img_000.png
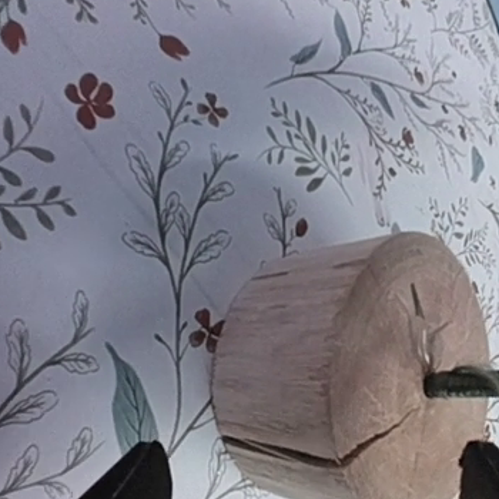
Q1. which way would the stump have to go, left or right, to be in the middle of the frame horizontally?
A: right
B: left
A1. B: left

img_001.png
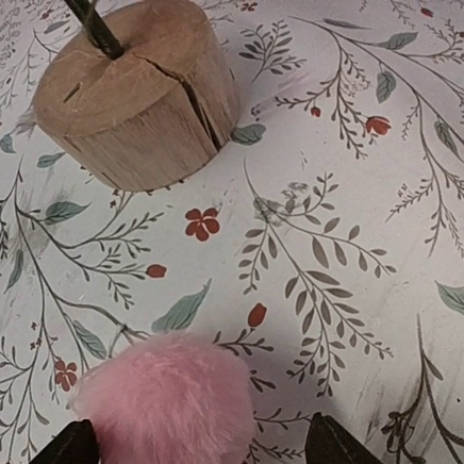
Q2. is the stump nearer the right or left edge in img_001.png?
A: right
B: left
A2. B: left

